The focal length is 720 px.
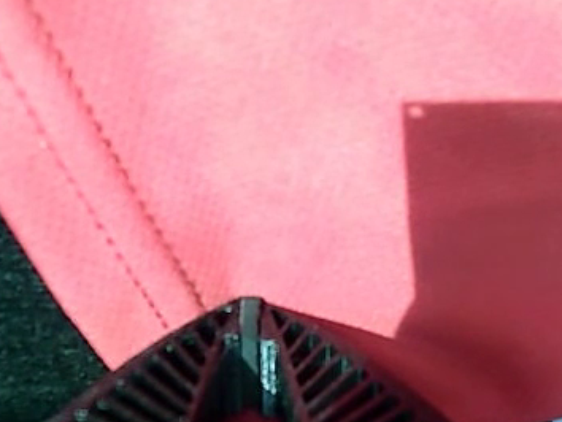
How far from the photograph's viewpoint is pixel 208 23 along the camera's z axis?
0.345 feet

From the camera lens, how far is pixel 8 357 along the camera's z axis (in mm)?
125

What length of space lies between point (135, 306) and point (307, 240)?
0.097 ft

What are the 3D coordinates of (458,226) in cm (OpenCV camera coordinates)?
(2.9, 0.3, 11.9)

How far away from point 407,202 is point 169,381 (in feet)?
0.153

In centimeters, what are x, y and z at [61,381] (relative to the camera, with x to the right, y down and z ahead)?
(-3.8, 2.9, 12.7)

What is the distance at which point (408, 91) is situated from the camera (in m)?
0.110

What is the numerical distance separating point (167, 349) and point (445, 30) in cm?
6.3

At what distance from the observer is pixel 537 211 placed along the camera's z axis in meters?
0.118

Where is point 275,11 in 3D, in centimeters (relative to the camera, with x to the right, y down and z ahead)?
(-0.1, -2.9, 10.5)

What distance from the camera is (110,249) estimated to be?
4.50 inches

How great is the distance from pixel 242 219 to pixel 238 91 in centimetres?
2.1

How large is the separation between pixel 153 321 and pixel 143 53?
0.043m

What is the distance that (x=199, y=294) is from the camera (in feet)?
0.393

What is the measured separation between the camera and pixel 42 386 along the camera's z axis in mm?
128

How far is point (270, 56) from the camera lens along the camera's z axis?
0.352ft

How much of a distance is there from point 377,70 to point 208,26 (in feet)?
0.085

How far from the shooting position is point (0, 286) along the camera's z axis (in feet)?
0.392
